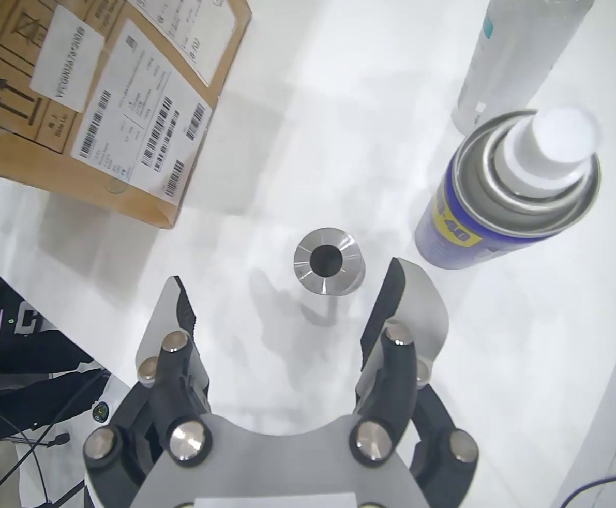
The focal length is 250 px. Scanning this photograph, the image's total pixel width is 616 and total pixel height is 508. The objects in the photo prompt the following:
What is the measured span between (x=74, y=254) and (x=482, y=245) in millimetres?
398

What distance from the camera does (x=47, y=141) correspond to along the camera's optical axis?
128mm

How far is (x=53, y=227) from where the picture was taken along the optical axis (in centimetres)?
30.1

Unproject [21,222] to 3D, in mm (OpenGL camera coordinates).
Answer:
(-427, 48, -326)

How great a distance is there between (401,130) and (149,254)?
0.845ft

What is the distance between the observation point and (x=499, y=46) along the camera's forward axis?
111 mm

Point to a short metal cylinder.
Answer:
(328, 268)

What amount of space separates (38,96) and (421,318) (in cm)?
21.1

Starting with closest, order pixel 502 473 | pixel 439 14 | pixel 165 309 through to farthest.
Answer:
pixel 165 309 → pixel 502 473 → pixel 439 14

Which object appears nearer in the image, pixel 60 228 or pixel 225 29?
pixel 225 29

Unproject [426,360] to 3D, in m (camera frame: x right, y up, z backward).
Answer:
(0.034, -0.032, -0.075)

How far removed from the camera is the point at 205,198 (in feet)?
0.77

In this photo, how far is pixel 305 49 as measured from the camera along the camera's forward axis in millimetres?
223

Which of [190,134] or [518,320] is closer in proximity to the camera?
[518,320]

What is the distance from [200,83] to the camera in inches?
8.46

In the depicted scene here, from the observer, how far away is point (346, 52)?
21.1cm

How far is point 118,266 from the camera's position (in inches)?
10.12

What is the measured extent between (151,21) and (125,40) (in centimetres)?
2.7
